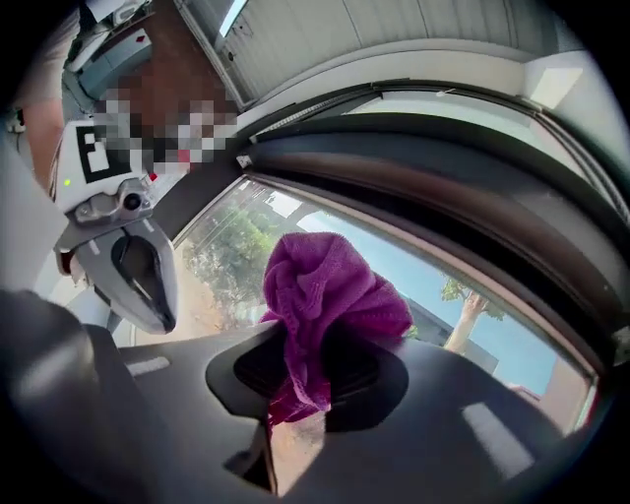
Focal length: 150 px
**Estimate how far point (x=339, y=117) lies from point (x=220, y=181) in the physical scene. (in centimeters) Just the number.**
41.4

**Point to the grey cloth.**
no grey cloth visible

